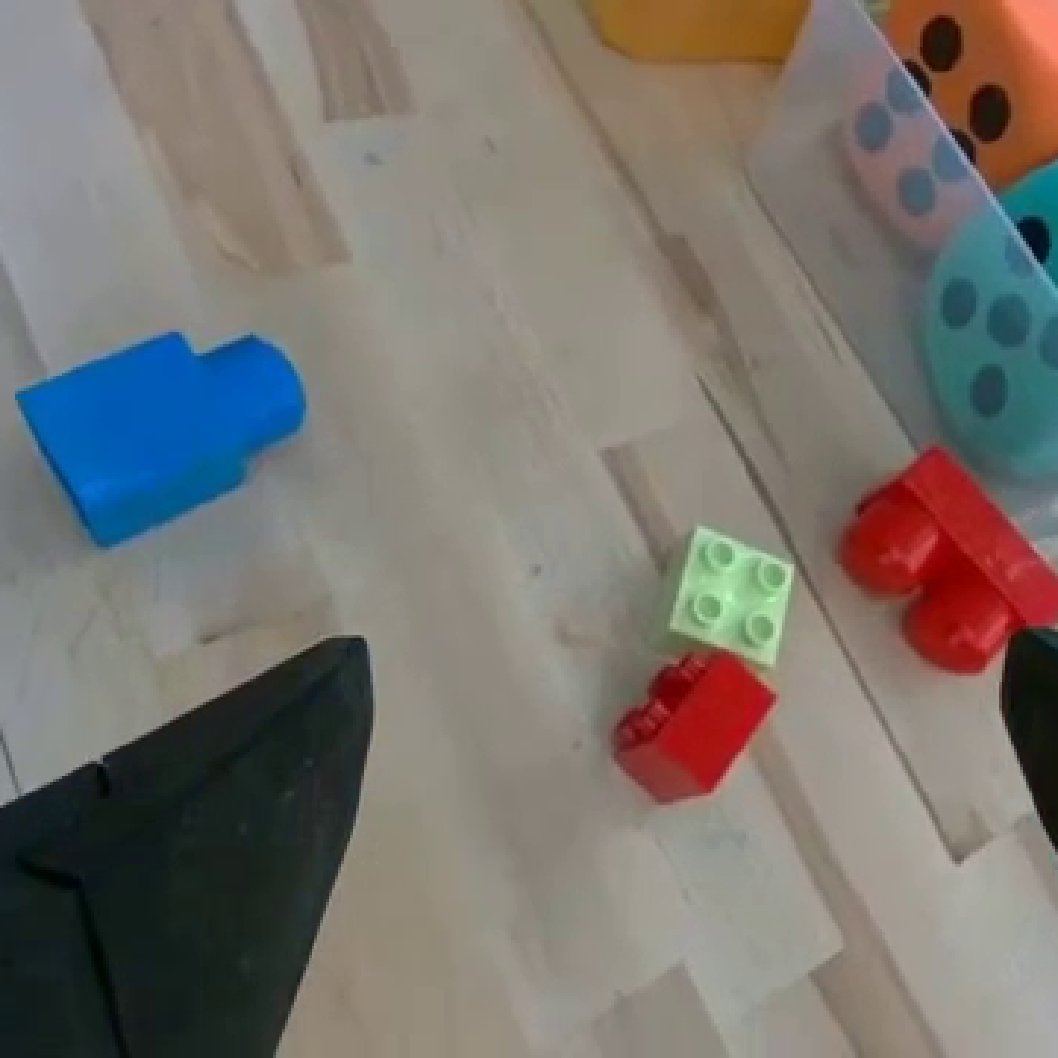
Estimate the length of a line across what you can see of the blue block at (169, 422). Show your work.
Real size ≈ 5.9 cm
Edge pixels: (54, 474), (293, 367)
Apparent size = √((293 − 54)² + (474 − 367)²) = 262 px
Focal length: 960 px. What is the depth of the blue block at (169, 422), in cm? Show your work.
Depth = focal length × real size ÷ apparent size = 960 × 5.9 ÷ 262 = 21.6 cm
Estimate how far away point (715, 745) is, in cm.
23.3
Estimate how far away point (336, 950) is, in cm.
21.9
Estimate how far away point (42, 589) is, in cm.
22.4
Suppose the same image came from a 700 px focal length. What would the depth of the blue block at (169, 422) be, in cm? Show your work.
Depth = focal length × real size ÷ apparent size = 700 × 5.9 ÷ 262 = 15.8 cm
